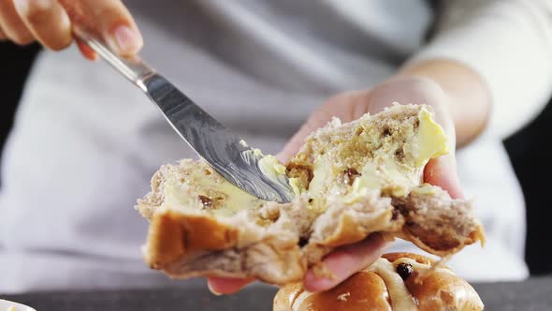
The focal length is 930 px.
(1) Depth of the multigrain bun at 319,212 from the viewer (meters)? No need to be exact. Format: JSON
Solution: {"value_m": 0.33}
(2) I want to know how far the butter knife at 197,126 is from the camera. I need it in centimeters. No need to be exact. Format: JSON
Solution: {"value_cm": 37}
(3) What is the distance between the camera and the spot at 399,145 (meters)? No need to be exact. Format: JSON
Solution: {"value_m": 0.35}
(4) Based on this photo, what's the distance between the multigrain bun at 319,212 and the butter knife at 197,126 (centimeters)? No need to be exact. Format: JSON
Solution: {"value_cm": 7}
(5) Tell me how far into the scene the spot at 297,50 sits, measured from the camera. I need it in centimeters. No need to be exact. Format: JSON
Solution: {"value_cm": 55}
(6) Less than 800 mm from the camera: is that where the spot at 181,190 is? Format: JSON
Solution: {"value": true}
